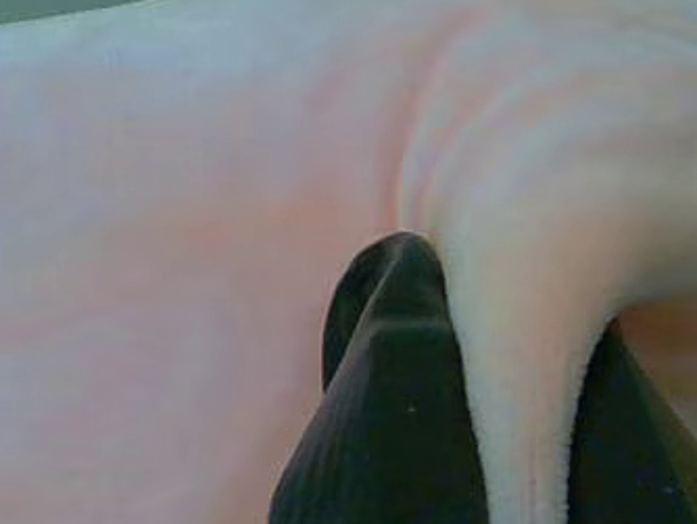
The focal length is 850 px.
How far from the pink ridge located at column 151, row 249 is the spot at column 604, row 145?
approximately 0.068 m
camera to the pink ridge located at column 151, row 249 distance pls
approximately 0.126 m
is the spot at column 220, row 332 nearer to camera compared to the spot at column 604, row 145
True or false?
false
